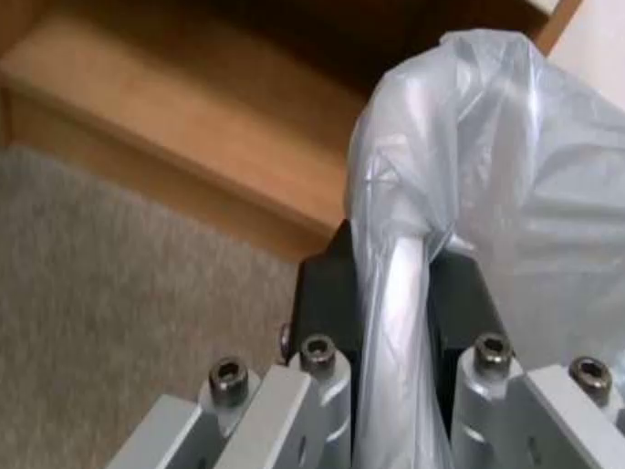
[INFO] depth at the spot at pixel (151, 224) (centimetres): 42.2
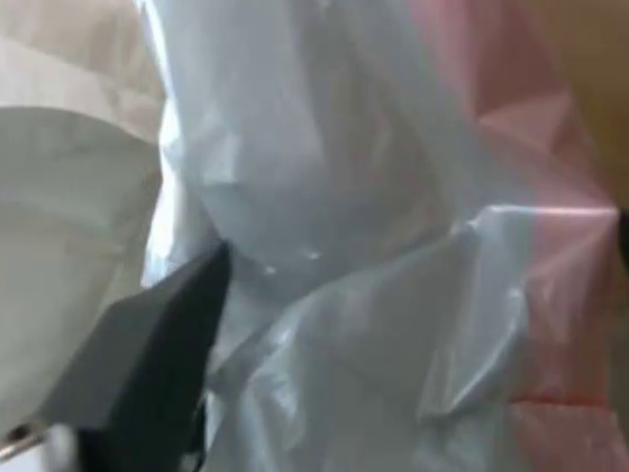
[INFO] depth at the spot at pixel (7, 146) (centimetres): 30.7
